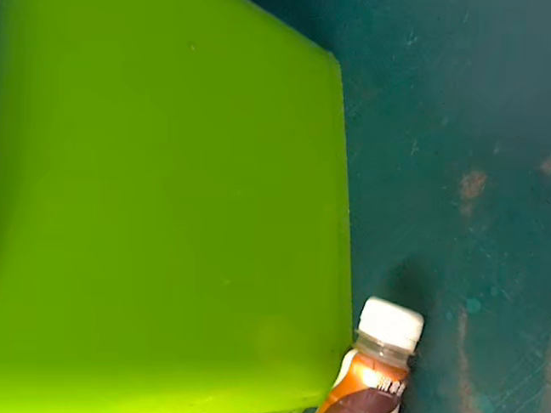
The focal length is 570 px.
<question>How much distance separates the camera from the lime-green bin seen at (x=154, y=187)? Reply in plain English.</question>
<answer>Maybe 27.1 cm.</answer>
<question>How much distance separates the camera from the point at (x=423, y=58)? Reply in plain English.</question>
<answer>Maybe 34.1 cm.</answer>
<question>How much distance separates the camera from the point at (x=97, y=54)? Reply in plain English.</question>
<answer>Maybe 26.5 cm.</answer>
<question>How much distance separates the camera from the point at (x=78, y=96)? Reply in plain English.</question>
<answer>Maybe 25.5 cm.</answer>
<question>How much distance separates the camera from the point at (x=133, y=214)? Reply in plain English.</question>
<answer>Maybe 26.0 cm.</answer>
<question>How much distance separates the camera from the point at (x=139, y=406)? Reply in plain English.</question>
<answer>Maybe 25.4 cm.</answer>
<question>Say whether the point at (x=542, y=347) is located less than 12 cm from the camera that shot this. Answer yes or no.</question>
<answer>No</answer>
